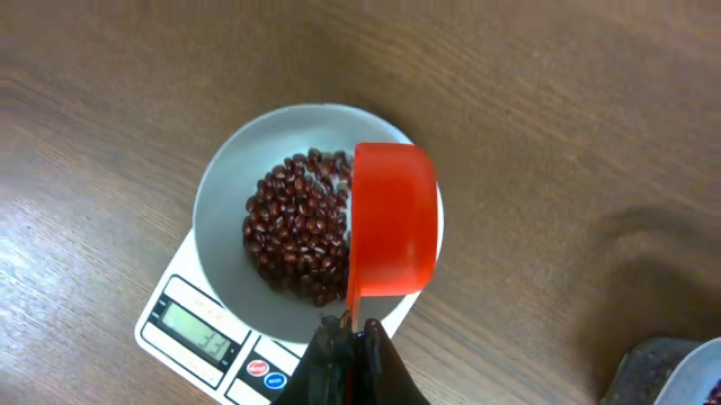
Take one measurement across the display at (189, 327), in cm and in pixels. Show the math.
Real size ≈ 5.0 cm
Opposite edges: (166, 311), (224, 352)
Size in pixels = √((224 − 166)² + (352 − 311)²) = 71 px
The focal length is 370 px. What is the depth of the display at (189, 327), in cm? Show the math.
Distance = focal length × real size ÷ size in pixels = 370 × 5.0 ÷ 71 = 26.1 cm
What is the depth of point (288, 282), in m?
0.22
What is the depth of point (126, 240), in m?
0.28
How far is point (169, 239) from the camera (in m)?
0.28
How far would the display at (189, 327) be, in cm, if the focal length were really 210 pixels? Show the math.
Distance = focal length × real size ÷ size in pixels = 210 × 5.0 ÷ 71 = 14.8 cm
